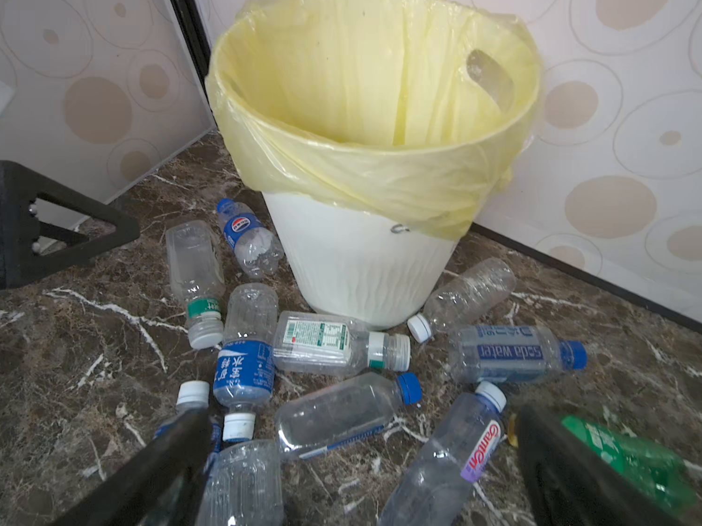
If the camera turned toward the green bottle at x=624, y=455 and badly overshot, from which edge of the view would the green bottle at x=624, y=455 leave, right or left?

Left.

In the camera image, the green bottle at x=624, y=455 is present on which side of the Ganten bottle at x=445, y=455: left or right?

Right.

